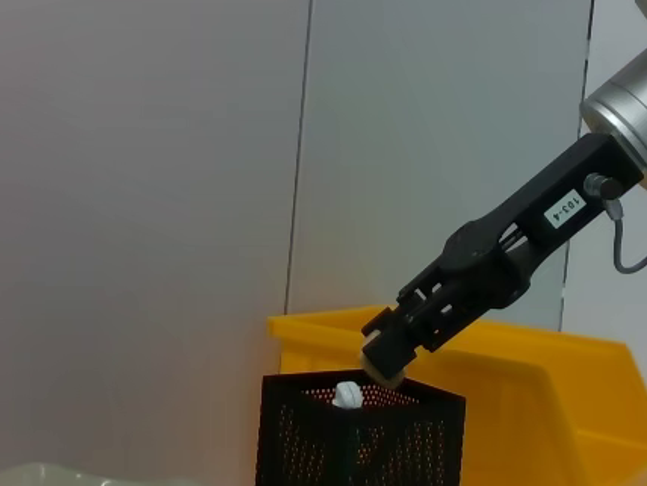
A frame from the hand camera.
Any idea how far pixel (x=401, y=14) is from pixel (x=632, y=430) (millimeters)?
approximately 331mm

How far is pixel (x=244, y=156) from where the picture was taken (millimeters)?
approximately 567mm

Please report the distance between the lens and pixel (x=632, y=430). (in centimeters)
approximately 57.1cm

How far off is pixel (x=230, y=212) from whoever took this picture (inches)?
approximately 22.2in

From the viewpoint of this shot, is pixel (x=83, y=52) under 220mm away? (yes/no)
no

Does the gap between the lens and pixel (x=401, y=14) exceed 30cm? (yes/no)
yes

